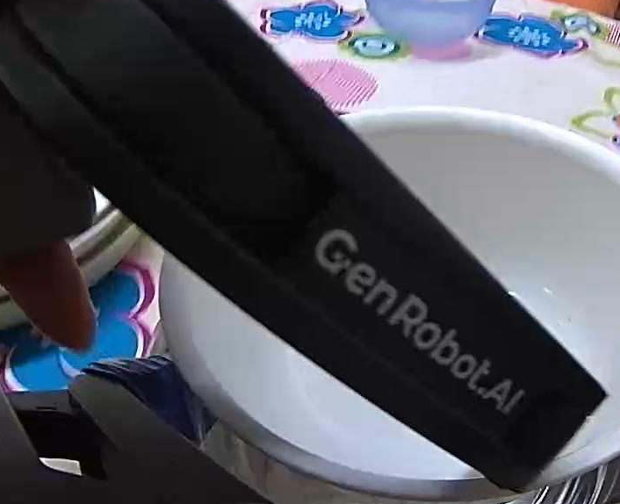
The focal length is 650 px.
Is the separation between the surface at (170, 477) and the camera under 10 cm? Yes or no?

yes

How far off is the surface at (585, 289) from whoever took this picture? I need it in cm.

13.8 cm

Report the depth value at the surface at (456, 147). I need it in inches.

5.9 in

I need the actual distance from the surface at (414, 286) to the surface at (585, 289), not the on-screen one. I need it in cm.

8.9 cm

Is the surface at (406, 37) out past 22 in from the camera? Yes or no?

no

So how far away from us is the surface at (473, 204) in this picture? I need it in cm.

15.3 cm

